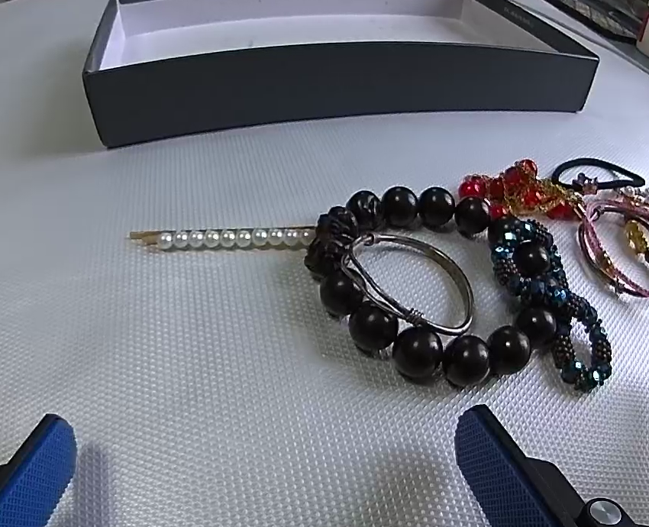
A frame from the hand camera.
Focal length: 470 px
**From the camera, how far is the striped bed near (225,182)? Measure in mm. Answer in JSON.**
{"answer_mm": null}

**Straight-line distance, the spot at pixel (121,163) to the spot at pixel (463,157)? Measure in mm. Answer in JSON.**
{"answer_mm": 160}

**Camera-to-spot at pixel (16,295) range? Measure in mm. Answer in JSON.**
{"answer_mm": 142}

**Find the pearl hair pin. Give the pixel, then the depth in mm. Answer in JSON.**
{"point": [224, 239], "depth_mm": 163}

